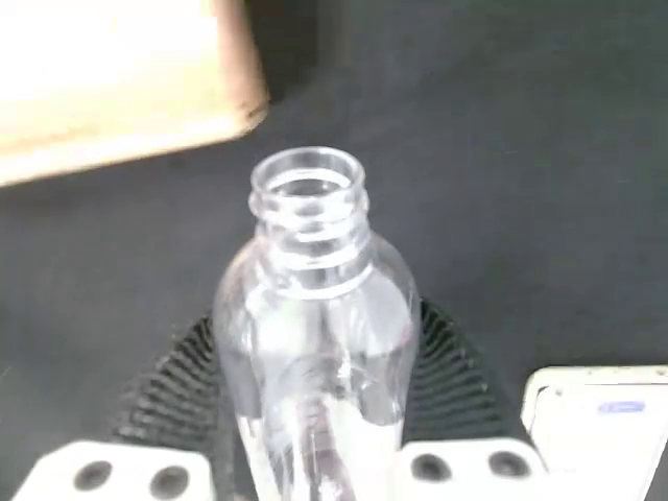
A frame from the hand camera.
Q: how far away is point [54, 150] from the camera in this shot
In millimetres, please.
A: 145 mm
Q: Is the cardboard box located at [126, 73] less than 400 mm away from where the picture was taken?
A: yes
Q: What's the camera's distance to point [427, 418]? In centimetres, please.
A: 9 cm
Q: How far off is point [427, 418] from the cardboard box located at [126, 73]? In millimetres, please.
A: 162 mm
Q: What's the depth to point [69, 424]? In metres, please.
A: 0.26 m
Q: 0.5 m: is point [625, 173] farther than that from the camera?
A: no
